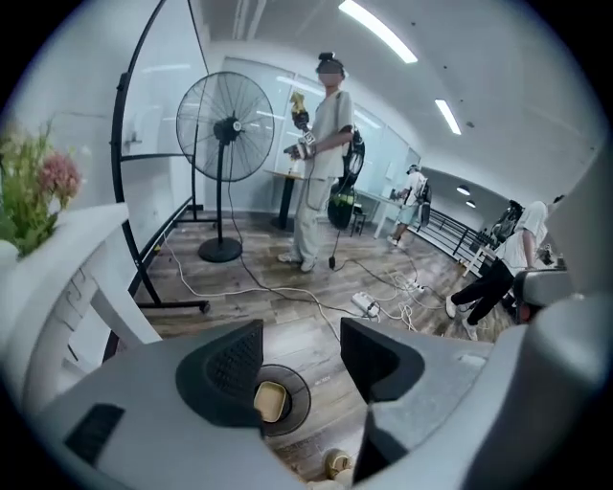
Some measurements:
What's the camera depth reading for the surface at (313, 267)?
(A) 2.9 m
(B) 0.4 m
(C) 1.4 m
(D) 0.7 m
(C) 1.4 m
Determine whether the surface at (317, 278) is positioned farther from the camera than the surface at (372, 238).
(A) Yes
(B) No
(B) No
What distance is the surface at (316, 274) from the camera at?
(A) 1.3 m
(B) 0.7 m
(A) 1.3 m
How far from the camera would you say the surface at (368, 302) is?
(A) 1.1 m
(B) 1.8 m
(A) 1.1 m
